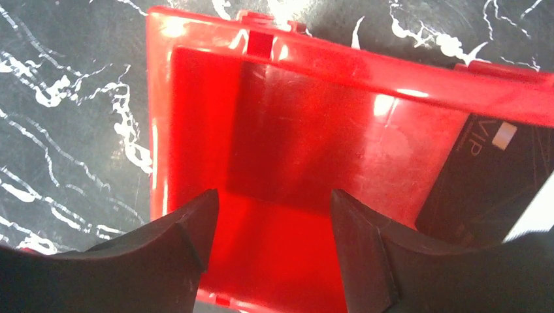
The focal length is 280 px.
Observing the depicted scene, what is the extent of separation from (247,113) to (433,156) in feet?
0.36

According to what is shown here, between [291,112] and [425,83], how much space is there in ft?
0.27

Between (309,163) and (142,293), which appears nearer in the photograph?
(142,293)

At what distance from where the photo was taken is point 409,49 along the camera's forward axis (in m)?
0.14

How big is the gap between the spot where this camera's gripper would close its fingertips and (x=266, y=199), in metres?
0.04

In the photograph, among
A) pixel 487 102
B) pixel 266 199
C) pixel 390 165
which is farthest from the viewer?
pixel 266 199

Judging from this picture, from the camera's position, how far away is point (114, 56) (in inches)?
6.70

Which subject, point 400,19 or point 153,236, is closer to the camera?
point 153,236

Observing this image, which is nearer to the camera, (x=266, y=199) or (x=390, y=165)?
(x=390, y=165)

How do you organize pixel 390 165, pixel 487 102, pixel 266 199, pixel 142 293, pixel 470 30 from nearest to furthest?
pixel 142 293 → pixel 487 102 → pixel 470 30 → pixel 390 165 → pixel 266 199

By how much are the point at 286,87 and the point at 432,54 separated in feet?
0.25

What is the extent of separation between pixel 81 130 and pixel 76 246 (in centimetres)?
11.9

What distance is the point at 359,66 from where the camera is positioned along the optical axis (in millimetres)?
89

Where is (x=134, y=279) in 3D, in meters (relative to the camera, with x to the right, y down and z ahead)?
(-0.032, 0.027, 0.062)

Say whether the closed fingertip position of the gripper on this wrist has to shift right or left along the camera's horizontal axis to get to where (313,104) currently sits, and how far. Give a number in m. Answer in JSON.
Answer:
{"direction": "right", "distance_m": 0.028}

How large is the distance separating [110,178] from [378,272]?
202 millimetres

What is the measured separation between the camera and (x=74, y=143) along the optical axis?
0.20 m

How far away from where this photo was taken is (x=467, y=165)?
5.86 inches

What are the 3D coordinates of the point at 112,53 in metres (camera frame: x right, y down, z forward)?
(-0.100, -0.064, 0.170)

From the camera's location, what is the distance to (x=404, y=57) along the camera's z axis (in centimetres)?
14.6

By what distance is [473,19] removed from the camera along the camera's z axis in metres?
0.14

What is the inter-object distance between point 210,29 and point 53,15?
5.49 inches

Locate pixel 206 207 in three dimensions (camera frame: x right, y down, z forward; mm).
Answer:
(-32, 22, 126)

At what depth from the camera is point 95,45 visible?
169 mm

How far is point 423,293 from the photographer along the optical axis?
0.189ft

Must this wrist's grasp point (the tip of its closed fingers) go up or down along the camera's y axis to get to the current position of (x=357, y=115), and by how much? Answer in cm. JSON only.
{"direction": "up", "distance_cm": 4.2}

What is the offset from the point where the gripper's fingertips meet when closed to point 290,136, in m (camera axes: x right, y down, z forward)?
(0.015, -0.031, 0.018)
